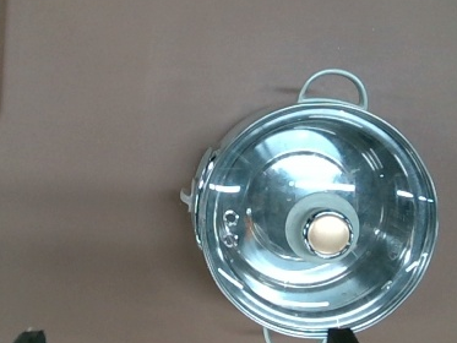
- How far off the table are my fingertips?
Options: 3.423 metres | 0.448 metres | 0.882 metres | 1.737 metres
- 0.448 metres
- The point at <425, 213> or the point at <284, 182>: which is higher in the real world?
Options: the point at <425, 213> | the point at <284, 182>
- the point at <425, 213>
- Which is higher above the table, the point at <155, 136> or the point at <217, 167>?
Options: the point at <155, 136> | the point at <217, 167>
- the point at <217, 167>
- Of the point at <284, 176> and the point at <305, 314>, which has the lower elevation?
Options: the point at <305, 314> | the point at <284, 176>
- the point at <284, 176>
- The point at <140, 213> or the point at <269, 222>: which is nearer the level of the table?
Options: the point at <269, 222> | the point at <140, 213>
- the point at <140, 213>
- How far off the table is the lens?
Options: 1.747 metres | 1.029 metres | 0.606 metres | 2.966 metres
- 0.606 metres
